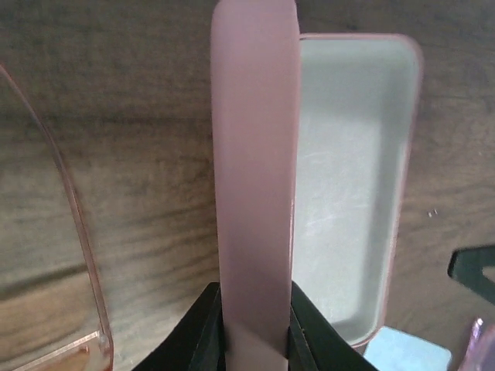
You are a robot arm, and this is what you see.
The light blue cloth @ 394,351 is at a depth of 269 millimetres.
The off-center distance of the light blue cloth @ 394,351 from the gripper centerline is 129 millimetres right.
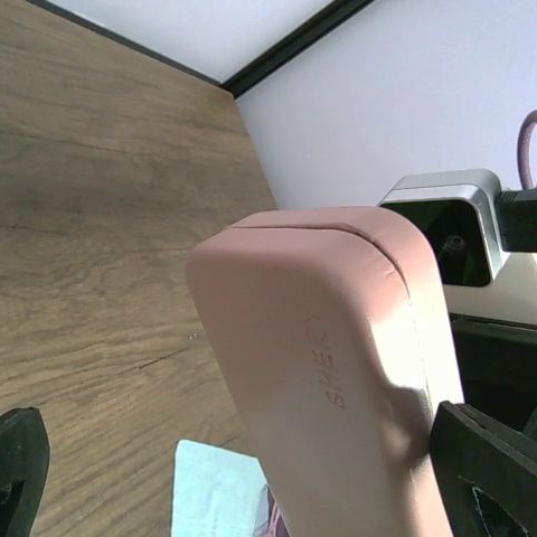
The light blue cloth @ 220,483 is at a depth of 425 millimetres.
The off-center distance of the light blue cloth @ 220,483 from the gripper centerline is 16 millimetres left.
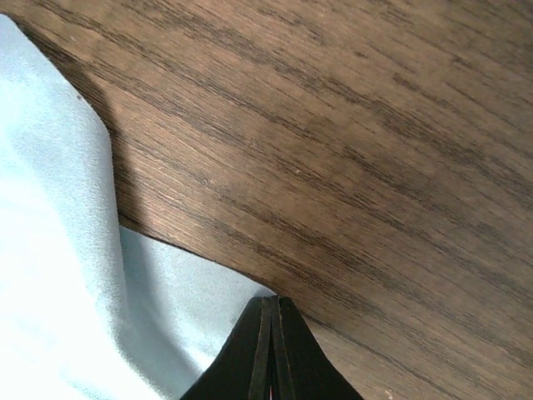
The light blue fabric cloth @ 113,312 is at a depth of 89 millimetres.
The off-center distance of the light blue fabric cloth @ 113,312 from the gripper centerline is 43 millimetres left.
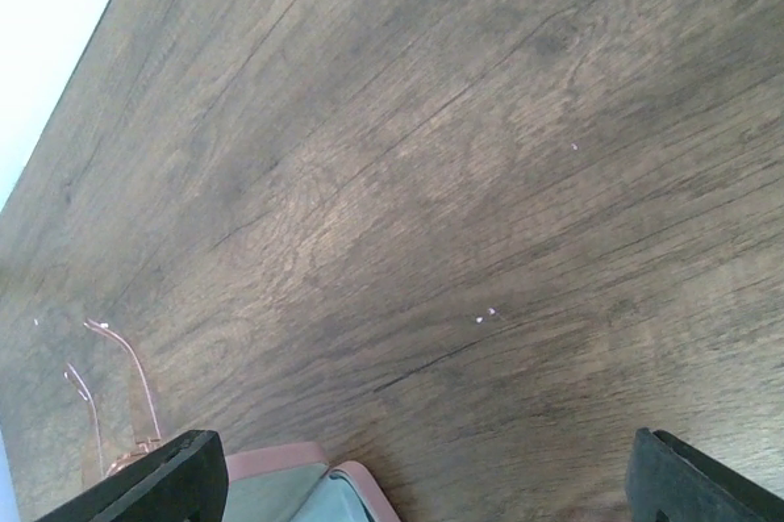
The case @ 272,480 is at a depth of 266 millimetres.
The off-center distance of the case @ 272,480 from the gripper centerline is 79 millimetres left.
